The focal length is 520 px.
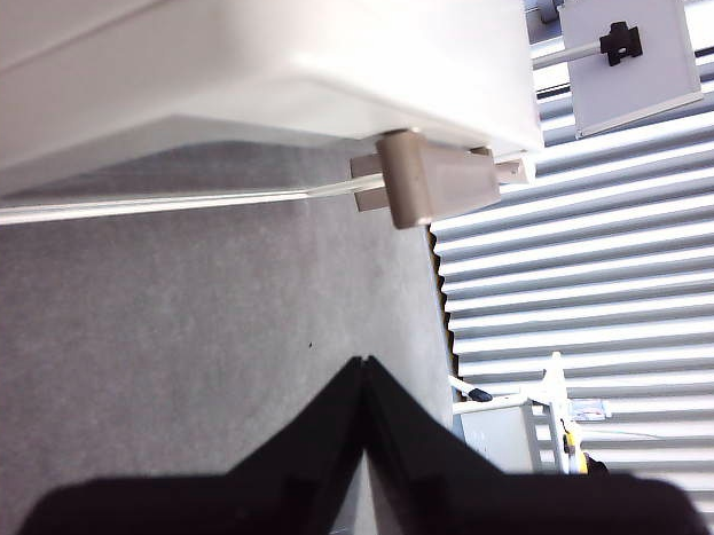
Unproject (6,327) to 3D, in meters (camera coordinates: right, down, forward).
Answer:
(-0.150, 0.025, 0.225)

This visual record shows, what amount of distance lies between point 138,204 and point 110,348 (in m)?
0.075

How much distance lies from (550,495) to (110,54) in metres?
0.084

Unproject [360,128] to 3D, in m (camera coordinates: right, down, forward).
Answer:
(0.001, -0.036, 0.134)

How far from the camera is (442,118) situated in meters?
0.144

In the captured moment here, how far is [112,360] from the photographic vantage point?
0.885 ft

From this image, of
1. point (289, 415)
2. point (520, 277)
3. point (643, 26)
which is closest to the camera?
point (289, 415)

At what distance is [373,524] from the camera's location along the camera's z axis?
0.513 meters

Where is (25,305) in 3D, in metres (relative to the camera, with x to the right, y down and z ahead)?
(-0.147, 0.017, 0.233)

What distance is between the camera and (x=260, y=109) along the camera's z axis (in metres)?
0.097

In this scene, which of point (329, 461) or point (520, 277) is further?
point (520, 277)

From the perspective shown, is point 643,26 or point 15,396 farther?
point 643,26

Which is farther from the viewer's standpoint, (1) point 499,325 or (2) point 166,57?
(1) point 499,325

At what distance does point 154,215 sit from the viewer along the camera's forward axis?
0.307 meters

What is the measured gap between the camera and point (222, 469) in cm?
33.2

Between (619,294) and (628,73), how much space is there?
6.391 ft

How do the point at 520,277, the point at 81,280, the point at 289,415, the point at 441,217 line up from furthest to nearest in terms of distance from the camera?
the point at 520,277, the point at 289,415, the point at 81,280, the point at 441,217

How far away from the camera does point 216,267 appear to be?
0.350 meters

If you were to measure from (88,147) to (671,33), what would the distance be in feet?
5.088

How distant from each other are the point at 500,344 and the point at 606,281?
2.350 feet

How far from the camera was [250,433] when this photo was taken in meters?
0.360

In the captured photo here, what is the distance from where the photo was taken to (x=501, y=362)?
323.1 centimetres

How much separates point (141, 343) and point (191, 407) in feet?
0.178
